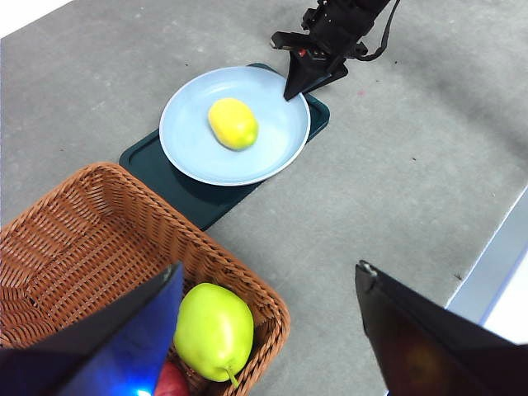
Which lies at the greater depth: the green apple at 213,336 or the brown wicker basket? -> The brown wicker basket
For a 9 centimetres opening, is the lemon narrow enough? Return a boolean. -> True
